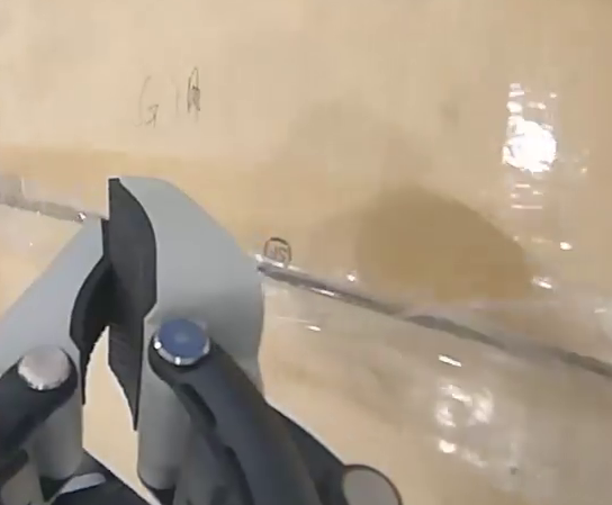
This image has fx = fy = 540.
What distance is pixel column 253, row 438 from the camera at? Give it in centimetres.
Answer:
7.3
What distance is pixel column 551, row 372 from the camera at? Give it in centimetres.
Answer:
14.0
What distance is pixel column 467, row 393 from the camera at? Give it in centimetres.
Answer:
15.1
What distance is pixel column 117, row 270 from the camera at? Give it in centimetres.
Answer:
10.1
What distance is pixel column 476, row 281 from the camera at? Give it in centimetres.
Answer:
14.3
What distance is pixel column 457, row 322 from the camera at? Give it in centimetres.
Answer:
14.8
